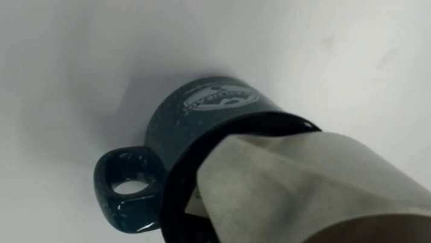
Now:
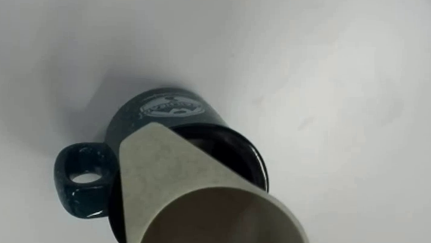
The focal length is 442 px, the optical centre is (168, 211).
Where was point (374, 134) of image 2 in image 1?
out of view
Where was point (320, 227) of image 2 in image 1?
[416, 179]
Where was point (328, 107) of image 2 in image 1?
[412, 32]
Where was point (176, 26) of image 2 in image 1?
out of view
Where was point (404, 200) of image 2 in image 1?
out of view
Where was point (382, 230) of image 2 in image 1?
out of view
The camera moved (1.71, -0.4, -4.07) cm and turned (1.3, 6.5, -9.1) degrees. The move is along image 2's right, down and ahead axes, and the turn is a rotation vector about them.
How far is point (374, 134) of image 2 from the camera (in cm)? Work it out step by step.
In image 1: out of view, so can't triangulate
Depth ≈ 38.7 cm
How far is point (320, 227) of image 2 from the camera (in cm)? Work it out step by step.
In image 1: (416, 179)
Lens distortion: small
Corrected for the turn = (416, 179) rotated by (-1.3, -6.5, 9.1) degrees = (355, 224)
Shift in x = 355 - 320 = 35 px
Pixels from centre = 355 - 168 = 187 px
Depth = (focal length * move right - pixels from centre * move ahead) / shift = (442 * 1.71 - 187 * (-4.07)) / 35 = (755.82 - (-761.09)) / 35 = 1516.91 / 35 = 43.3 cm
